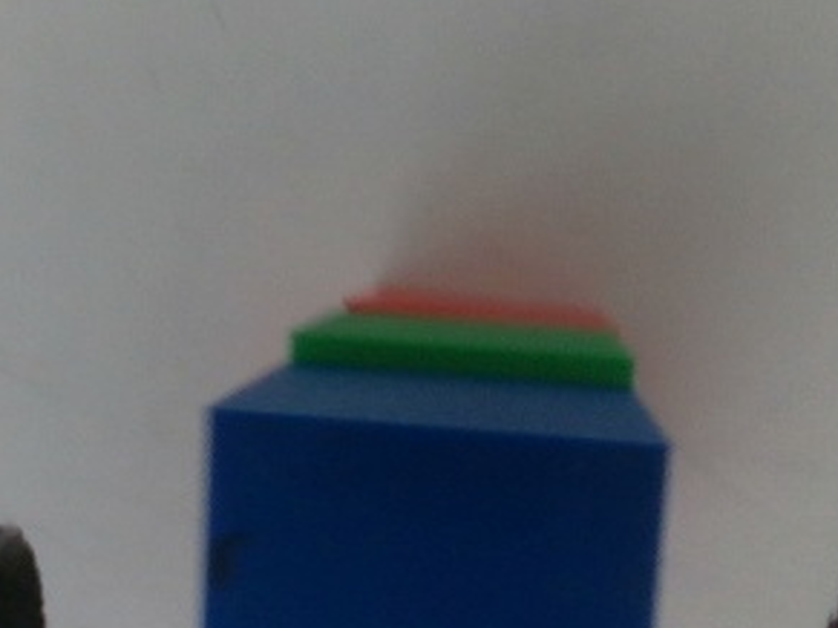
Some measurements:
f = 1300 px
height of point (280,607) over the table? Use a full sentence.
Relative to the table, the height of point (280,607) is 0.132 meters.
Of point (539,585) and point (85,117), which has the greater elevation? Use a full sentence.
The one that's higher is point (539,585).
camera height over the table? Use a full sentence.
The camera is 0.276 meters above the table.
